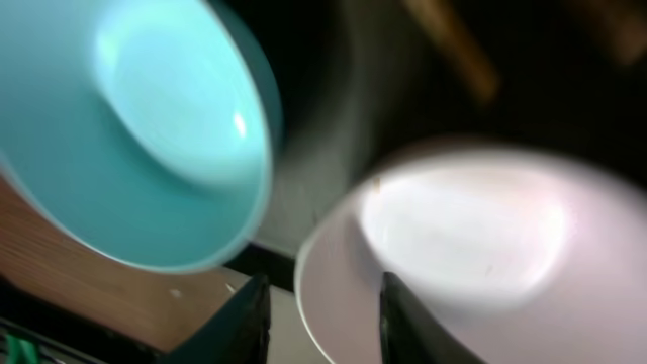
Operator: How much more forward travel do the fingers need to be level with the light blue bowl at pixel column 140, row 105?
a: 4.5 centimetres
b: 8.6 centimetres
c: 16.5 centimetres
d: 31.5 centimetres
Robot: b
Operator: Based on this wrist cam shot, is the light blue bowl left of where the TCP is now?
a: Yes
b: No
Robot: a
